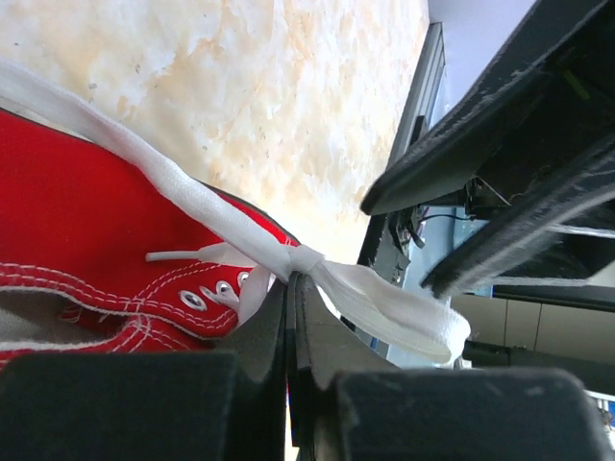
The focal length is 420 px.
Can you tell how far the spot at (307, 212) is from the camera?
30 cm
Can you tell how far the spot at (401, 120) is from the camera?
53 cm
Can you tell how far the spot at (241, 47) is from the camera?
21 cm
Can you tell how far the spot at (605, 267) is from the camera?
15 cm
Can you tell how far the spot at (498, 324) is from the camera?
426 cm
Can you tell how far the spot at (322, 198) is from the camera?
32 cm
